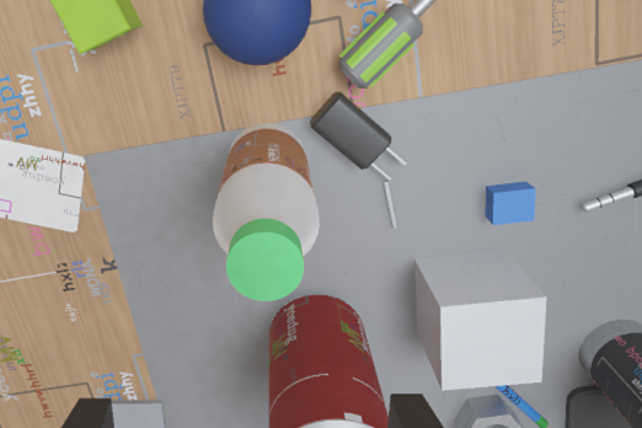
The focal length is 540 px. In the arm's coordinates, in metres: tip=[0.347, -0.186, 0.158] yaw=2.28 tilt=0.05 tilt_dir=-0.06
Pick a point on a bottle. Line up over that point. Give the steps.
Bottle: pixel (266, 212)
Going straight down, the gripper lands at: (259, 240)
Offset right in the image ≈ 0.003 m
Offset up in the image ≈ 0.004 m
Image right, in the arm's axes = (cos(yaw), sin(yaw)) = (cos(2.28), sin(2.28)) = (-0.651, 0.759)
Image up, in the arm's axes = (-sin(yaw), cos(yaw)) = (-0.759, -0.651)
Move = offset right × image right + offset up × image up = 0.003 × (-0.651, 0.759) + 0.004 × (-0.759, -0.651) = (-0.005, 0.000) m
Target = tip + move = (0.347, -0.186) + (-0.005, 0.000) = (0.342, -0.186) m
Distance to move = √((-0.005)² + 0.000²) = 0.005 m
Lined up before the move (within 0.02 m)? 0.005 < 0.02, so yes
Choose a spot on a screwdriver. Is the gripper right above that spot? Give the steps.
Screwdriver: pixel (390, 36)
Going straight down, the gripper lands at: (259, 240)
Offset right in the image ≈ 0.069 m
Offset up in the image ≈ 0.066 m
Image right, in the arm's axes = (cos(yaw), sin(yaw)) = (cos(2.28), sin(2.28)) = (-0.651, 0.759)
Image up, in the arm's axes = (-sin(yaw), cos(yaw)) = (-0.759, -0.651)
Move = offset right × image right + offset up × image up = 0.069 × (-0.651, 0.759) + 0.066 × (-0.759, -0.651) = (-0.095, 0.009) m
Target = tip + move = (0.347, -0.186) + (-0.095, 0.009) = (0.252, -0.177) m
Distance to move = √((-0.095)² + 0.009²) = 0.095 m
Lined up (within 0.02 m)? 0.095 ≥ 0.02, so no
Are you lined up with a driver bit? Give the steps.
Driver bit: pixel (390, 203)
Going straight down, the gripper lands at: (259, 240)
Offset right in the image ≈ 0.081 m
Offset up in the image ≈ -0.038 m (measured parallel to the ground, though from here the point appears above the landing spot)
Image right, in the arm's axes = (cos(yaw), sin(yaw)) = (cos(2.28), sin(2.28)) = (-0.651, 0.759)
Image up, in the arm's axes = (-sin(yaw), cos(yaw)) = (-0.759, -0.651)
Move = offset right × image right + offset up × image up = 0.081 × (-0.651, 0.759) + (-0.038) × (-0.759, -0.651) = (-0.024, 0.086) m
Target = tip + move = (0.347, -0.186) + (-0.024, 0.086) = (0.323, -0.100) m
Distance to move = √((-0.024)² + 0.086²) = 0.089 m
Lined up (within 0.02 m)? 0.089 ≥ 0.02, so no
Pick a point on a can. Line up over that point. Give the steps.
Can: pixel (325, 411)
Going straight down, the gripper lands at: (259, 240)
Offset right in the image ≈ 0.031 m
Offset up in the image ≈ -0.105 m
Image right, in the arm's axes = (cos(yaw), sin(yaw)) = (cos(2.28), sin(2.28)) = (-0.651, 0.759)
Image up, in the arm's axes = (-sin(yaw), cos(yaw)) = (-0.759, -0.651)
Move = offset right × image right + offset up × image up = 0.031 × (-0.651, 0.759) + (-0.105) × (-0.759, -0.651) = (0.060, 0.092) m
Target = tip + move = (0.347, -0.186) + (0.060, 0.092) = (0.407, -0.094) m
Distance to move = √(0.060² + 0.092²) = 0.110 m
Lined up before the move (within 0.02 m)? 0.110 ≥ 0.02, so no
